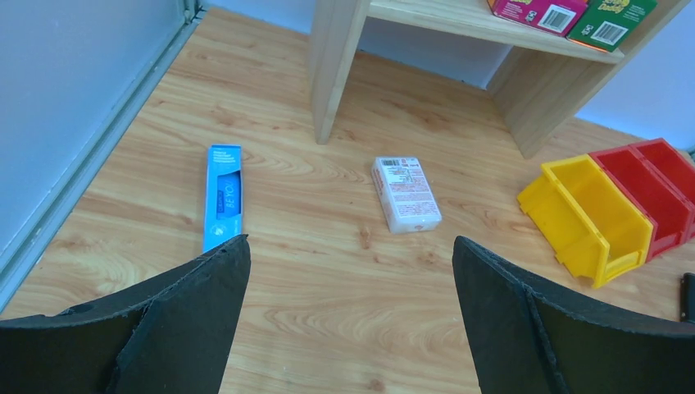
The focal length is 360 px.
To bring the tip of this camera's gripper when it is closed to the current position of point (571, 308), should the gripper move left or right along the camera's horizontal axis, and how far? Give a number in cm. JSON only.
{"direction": "right", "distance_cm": 5.0}

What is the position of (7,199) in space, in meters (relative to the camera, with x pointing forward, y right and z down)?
(0.347, -0.342, -0.002)

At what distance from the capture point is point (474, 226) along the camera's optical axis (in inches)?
20.18

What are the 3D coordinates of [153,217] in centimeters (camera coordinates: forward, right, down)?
(39.0, -22.2, 1.9)

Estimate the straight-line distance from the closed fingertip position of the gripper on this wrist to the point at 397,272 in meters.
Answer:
0.299

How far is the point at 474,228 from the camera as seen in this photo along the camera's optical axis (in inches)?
20.12

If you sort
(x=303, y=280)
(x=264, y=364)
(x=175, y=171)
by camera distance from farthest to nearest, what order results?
(x=175, y=171)
(x=303, y=280)
(x=264, y=364)

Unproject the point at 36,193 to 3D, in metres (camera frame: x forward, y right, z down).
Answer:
(0.382, -0.346, -0.008)

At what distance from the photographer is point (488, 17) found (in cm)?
42.5

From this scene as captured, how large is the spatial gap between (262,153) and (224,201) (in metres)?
0.111

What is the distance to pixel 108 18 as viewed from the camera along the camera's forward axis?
0.438 metres

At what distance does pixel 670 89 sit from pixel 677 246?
0.353 m

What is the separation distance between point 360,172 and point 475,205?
18.5 cm

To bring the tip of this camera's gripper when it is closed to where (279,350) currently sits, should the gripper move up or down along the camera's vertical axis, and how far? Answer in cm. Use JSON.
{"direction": "down", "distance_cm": 13.0}

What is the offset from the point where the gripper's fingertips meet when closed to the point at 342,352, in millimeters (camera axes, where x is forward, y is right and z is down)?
(214, -10, 139)

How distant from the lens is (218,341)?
113 millimetres

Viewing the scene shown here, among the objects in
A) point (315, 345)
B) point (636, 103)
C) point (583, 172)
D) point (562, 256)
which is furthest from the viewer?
point (636, 103)

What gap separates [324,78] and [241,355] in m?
0.350

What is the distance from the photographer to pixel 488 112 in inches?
27.44

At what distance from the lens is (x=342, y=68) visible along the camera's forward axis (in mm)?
418

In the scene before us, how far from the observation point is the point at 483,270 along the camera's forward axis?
0.114 meters

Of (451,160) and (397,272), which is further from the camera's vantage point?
(451,160)

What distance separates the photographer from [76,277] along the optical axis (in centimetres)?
33.6

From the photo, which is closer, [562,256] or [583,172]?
[562,256]

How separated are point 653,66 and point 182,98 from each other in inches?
34.55
